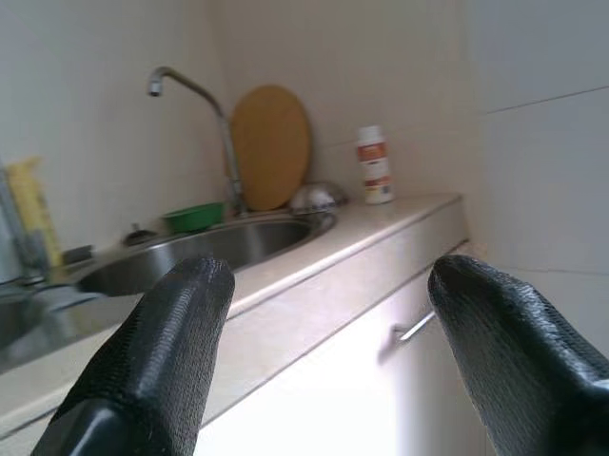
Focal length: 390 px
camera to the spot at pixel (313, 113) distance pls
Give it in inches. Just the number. 32.9
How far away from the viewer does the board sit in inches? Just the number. 35.3
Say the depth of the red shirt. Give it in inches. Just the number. Not visible.
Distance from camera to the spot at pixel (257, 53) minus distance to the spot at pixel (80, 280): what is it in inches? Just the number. 10.8
